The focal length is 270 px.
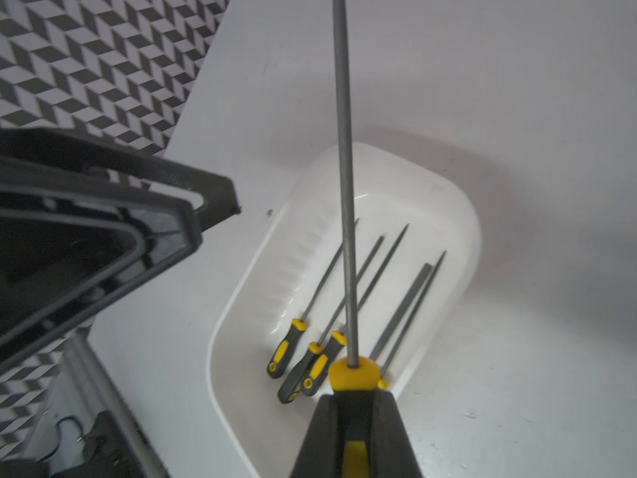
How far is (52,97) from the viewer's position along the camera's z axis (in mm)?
431

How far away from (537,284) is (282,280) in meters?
0.22

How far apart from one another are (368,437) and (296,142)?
12.54 inches

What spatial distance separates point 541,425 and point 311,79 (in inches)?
15.62

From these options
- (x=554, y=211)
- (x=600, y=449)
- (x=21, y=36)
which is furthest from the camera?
(x=21, y=36)

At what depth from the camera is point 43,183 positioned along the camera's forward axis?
0.255ft

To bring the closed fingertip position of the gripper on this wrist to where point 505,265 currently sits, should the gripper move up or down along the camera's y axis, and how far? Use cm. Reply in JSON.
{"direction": "up", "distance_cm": 3.4}

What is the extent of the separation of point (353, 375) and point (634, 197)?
0.771ft

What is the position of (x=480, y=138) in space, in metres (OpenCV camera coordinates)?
(0.145, -0.084, 0.234)

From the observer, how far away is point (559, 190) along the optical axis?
196mm

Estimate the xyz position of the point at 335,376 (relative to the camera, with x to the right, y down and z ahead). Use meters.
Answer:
(0.006, 0.042, 0.085)

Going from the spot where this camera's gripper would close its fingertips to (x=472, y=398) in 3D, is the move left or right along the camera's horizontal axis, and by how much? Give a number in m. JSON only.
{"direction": "right", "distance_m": 0.109}

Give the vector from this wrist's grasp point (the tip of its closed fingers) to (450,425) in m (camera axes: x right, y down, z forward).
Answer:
(0.094, 0.077, 0.099)

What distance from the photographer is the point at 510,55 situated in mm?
240

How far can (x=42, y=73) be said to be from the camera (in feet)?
1.37

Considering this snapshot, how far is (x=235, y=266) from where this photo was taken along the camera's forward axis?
340mm

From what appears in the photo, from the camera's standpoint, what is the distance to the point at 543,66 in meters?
0.22

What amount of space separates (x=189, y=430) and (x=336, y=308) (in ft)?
0.77

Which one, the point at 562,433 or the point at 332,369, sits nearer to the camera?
the point at 332,369

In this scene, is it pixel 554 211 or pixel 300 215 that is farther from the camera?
pixel 300 215

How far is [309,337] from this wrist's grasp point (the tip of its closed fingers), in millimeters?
177

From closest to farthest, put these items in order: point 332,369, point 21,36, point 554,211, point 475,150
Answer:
point 332,369 → point 554,211 → point 475,150 → point 21,36

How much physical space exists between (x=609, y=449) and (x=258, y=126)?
443 mm

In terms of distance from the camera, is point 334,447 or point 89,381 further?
point 89,381

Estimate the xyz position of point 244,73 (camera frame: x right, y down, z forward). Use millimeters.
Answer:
(-116, -245, 438)

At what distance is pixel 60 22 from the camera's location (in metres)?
0.42

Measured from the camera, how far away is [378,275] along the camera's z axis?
0.804 feet
